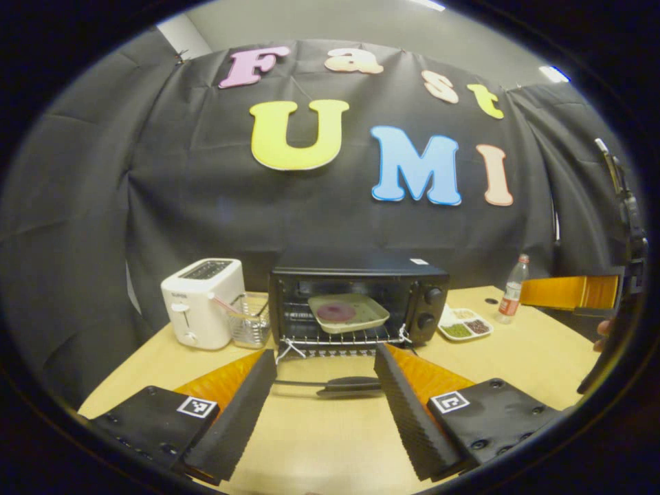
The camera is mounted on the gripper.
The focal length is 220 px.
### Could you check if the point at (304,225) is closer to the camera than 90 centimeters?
yes

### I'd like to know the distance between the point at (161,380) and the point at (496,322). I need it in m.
Approximately 0.866 meters.

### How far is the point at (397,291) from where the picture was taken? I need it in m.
Approximately 0.483 meters.

